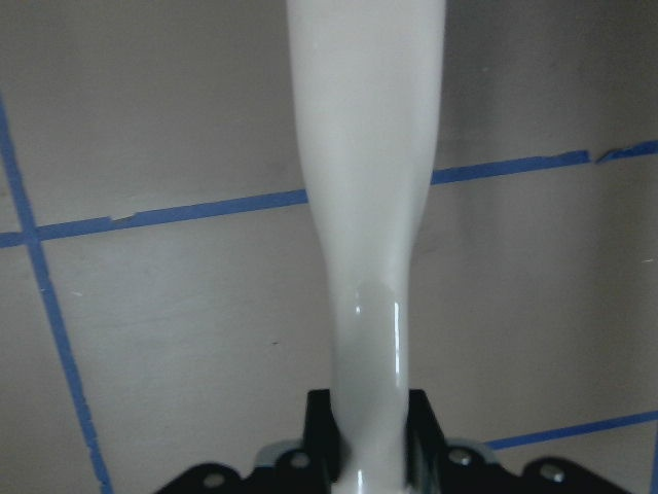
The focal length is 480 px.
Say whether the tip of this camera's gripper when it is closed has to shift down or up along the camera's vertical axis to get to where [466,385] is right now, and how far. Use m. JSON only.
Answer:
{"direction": "down", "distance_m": 0.057}

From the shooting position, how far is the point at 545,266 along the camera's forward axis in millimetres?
371

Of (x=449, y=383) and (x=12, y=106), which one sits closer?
(x=12, y=106)

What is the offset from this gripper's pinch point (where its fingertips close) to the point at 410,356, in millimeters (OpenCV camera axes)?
(50, 30, 221)

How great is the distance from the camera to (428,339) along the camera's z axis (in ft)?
1.241

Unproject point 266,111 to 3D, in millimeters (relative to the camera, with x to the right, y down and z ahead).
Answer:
(-46, -88, 317)

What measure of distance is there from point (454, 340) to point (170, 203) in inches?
9.47

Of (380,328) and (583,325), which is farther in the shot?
(583,325)

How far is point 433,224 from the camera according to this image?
352 millimetres

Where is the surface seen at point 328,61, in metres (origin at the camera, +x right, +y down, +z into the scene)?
(-0.002, -0.044, 0.115)

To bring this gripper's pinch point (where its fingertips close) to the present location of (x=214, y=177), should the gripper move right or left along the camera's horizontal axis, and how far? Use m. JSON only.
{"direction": "left", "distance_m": 0.094}

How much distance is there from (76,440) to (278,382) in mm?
164

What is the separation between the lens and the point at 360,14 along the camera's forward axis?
0.112 meters

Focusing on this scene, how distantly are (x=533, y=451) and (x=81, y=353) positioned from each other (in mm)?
384

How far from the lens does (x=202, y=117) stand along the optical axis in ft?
1.030

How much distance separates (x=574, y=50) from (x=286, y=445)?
32.9cm

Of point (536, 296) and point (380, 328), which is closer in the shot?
point (380, 328)

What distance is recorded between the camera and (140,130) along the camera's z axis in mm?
312

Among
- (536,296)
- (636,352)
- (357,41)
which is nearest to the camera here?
(357,41)

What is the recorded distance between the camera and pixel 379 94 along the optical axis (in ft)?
0.382

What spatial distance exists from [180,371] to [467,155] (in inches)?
10.52

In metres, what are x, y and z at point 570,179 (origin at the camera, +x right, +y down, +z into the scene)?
(0.175, -0.048, 0.353)

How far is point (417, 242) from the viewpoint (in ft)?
1.162

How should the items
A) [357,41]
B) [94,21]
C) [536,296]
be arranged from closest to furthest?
1. [357,41]
2. [94,21]
3. [536,296]

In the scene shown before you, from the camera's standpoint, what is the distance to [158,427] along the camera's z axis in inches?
14.77

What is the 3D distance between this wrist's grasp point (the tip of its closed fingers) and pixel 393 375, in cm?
4.0

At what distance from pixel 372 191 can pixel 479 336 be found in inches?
11.62
